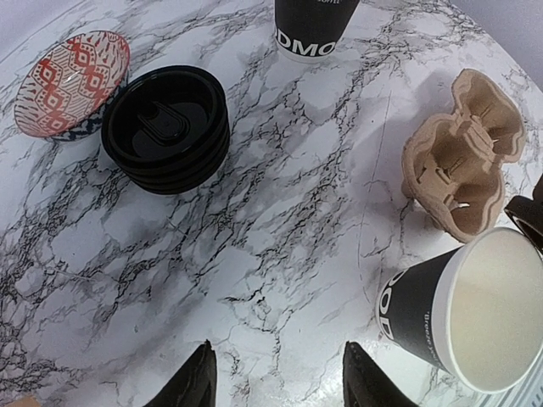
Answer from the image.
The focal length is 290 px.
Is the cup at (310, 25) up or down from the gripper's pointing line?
It's up in the gripper's frame.
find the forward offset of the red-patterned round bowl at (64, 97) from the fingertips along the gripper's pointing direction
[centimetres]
It's 17.9 centimetres.
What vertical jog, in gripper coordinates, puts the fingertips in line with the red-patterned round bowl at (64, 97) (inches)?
Move the gripper 3.9 inches up.
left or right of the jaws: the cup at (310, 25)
Should be right.
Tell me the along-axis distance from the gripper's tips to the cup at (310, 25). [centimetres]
19.9 centimetres ahead.
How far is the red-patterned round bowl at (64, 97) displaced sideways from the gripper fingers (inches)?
8.3 inches to the left.
